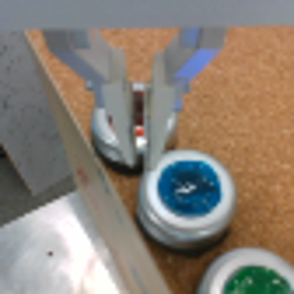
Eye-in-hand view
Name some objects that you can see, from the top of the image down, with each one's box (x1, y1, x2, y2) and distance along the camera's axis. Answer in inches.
1. silver jar: [91, 84, 178, 164]; 10.9 in
2. silver jar: [136, 150, 234, 248]; 9.4 in
3. silver jar: [196, 248, 294, 294]; 8.7 in

